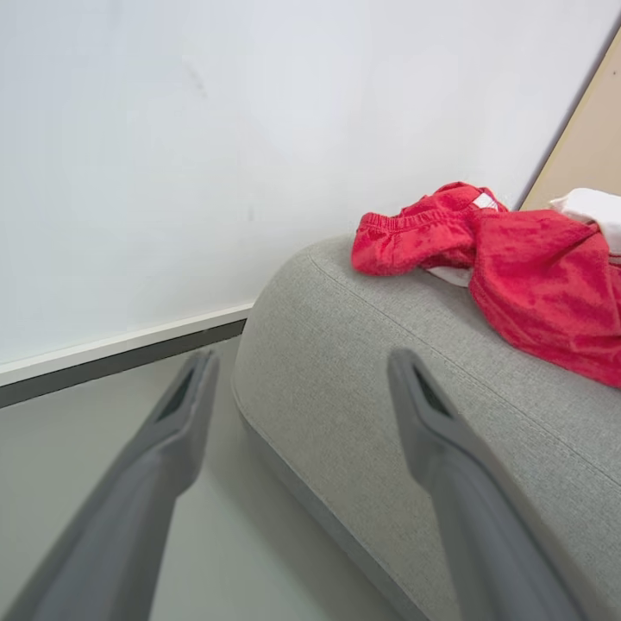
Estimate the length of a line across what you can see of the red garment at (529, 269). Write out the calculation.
Real size ~ 12.1 cm
Opposite edges: (502, 335), (554, 211)
Apparent size = sqrt((554 - 502)**2 + (335 - 211)**2) = 134 px
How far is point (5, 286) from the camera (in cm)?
47.9
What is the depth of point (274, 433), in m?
0.488
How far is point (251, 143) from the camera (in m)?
0.602
